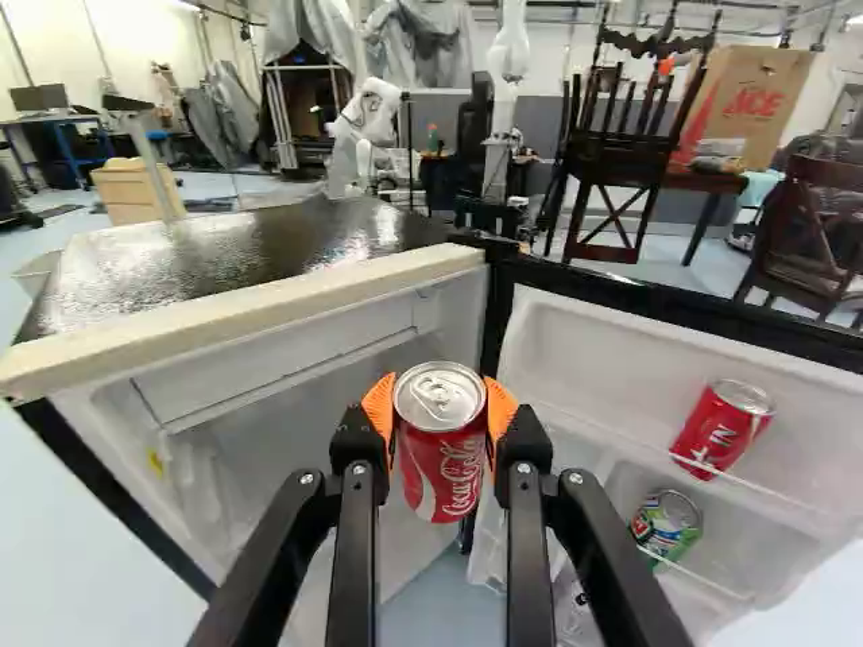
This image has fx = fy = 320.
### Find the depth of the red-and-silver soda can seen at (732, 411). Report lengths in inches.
Maybe 11.6 inches.

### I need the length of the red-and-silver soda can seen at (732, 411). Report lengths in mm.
Roughly 90 millimeters at its longest.

